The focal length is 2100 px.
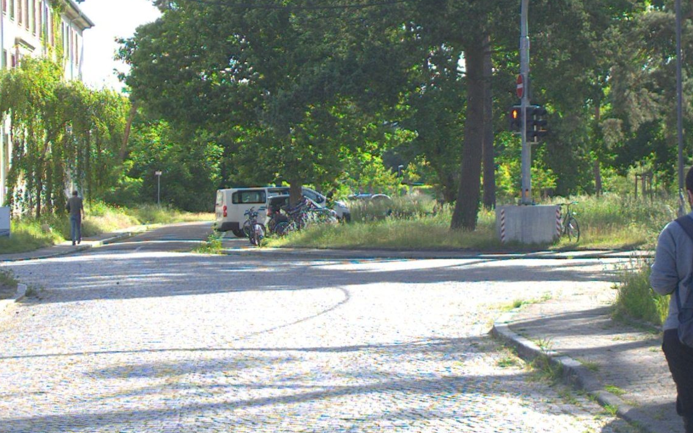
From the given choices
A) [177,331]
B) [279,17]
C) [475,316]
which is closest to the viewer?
[177,331]

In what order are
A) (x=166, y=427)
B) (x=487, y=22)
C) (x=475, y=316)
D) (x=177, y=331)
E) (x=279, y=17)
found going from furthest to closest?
(x=279, y=17), (x=487, y=22), (x=475, y=316), (x=177, y=331), (x=166, y=427)

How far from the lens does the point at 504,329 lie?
23918 millimetres

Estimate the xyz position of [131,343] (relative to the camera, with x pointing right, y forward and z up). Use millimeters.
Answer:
(-2176, 21148, -1279)

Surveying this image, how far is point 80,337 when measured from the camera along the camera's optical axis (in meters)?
22.5

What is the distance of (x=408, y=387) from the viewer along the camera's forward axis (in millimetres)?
16402

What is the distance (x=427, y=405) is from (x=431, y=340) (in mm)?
7050

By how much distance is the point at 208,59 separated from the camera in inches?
2799

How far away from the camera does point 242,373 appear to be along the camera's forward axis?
17531 mm

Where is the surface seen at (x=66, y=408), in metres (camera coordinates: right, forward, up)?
(-1.99, 14.87, -1.36)

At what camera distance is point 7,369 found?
18584 mm

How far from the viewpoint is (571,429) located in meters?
13.9

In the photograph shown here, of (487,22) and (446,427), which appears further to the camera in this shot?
(487,22)

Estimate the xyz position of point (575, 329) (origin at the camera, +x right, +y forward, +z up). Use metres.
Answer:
(2.39, 21.96, -1.17)

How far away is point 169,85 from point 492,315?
45302mm

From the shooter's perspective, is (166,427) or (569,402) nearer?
(166,427)

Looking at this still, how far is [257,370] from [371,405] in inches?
122

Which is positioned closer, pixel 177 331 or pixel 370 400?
pixel 370 400

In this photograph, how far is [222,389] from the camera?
16140mm

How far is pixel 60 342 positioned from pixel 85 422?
7.90 metres

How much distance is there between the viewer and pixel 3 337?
23398 mm

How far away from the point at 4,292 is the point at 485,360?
14.2m

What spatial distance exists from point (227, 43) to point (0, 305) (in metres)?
39.5
